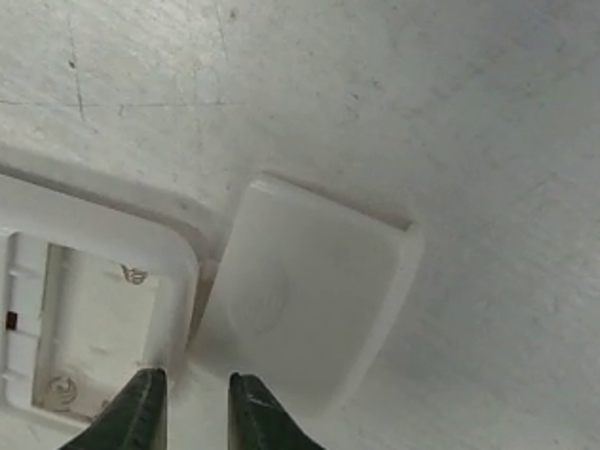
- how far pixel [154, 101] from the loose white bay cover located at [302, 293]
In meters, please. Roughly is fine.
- Around 0.05 m.
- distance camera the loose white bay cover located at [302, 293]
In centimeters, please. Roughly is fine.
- Roughly 15 cm from the viewpoint.
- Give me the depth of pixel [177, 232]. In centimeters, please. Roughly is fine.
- Depth: 15 cm.
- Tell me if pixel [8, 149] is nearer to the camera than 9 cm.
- No
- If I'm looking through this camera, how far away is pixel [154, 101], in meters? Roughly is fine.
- I'd estimate 0.13 m.
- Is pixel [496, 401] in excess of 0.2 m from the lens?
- No
